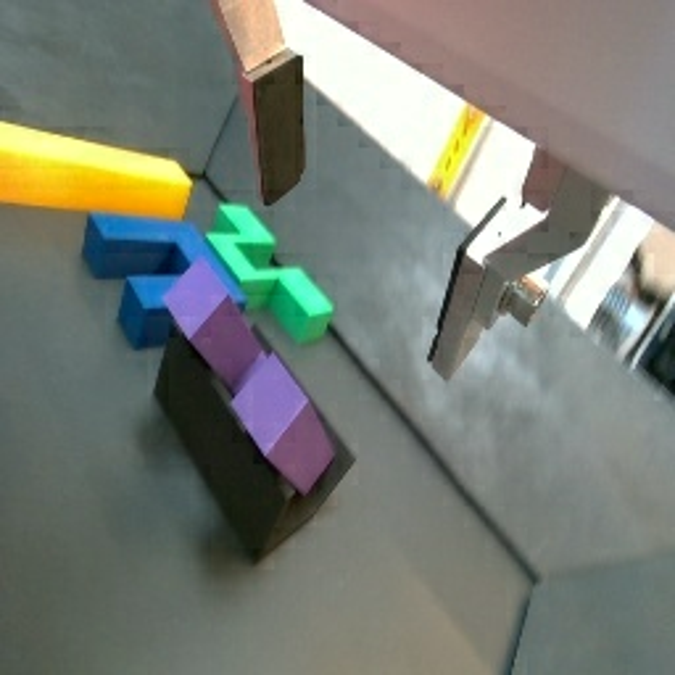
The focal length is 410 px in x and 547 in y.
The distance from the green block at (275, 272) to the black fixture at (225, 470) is 21.9 cm.
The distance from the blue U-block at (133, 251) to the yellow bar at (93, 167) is 8.5 cm.
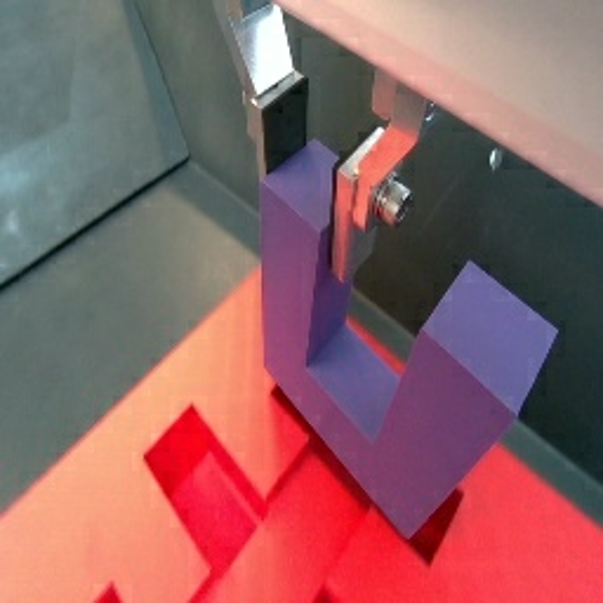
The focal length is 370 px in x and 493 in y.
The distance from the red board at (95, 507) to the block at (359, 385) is 14.1 cm.
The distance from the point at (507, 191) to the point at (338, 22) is 18.9 cm.
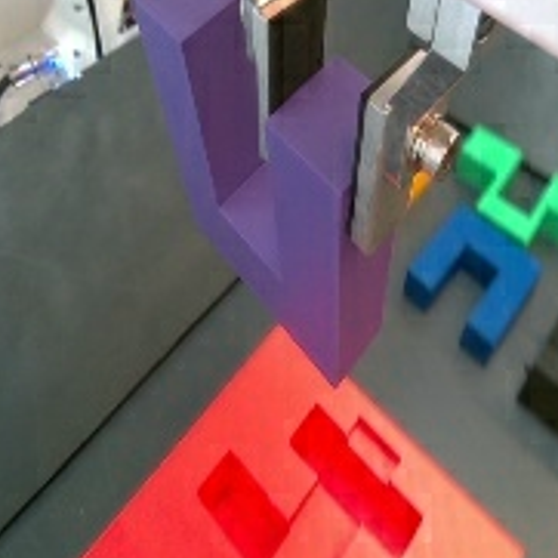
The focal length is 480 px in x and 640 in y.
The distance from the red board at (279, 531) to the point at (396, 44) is 49.4 cm.
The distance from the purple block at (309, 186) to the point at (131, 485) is 34.7 cm.
